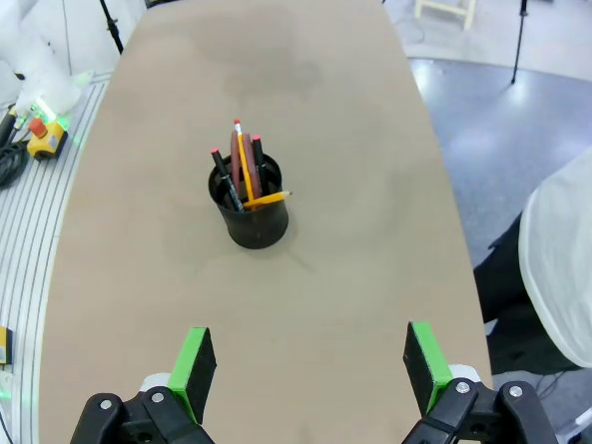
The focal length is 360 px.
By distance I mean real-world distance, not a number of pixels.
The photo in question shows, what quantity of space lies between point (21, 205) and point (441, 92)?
2067 mm

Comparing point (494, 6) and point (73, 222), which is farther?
point (494, 6)

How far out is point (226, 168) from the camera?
0.417 m

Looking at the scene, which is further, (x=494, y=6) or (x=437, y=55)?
(x=494, y=6)

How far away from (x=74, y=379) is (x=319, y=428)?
325 millimetres

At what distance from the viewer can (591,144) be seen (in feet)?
5.664

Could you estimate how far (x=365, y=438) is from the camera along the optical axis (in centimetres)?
34.9

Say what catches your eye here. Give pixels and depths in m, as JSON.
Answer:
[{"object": "pen holder", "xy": [251, 215], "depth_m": 0.390}]

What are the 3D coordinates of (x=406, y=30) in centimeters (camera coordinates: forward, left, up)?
(221.2, -76.6, 134.7)

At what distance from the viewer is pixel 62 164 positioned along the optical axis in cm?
73.6

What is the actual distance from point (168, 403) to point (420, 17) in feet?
9.495

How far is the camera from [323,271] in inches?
17.52

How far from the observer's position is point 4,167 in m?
0.735

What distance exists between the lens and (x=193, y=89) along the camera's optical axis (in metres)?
0.616

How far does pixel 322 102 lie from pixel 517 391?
0.557m

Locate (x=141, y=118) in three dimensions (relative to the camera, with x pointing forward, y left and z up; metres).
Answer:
(0.592, 0.277, 0.187)

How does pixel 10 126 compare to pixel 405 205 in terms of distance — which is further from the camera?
pixel 10 126

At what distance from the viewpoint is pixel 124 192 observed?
1.706ft
